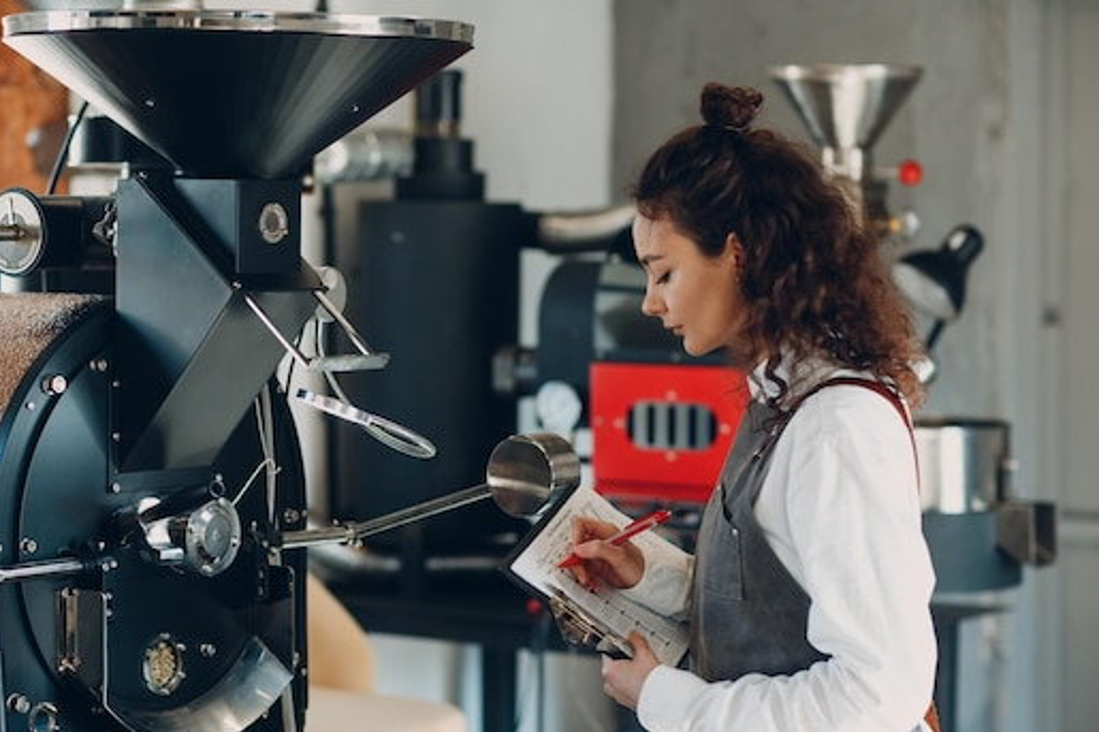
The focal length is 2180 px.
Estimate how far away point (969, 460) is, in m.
4.08
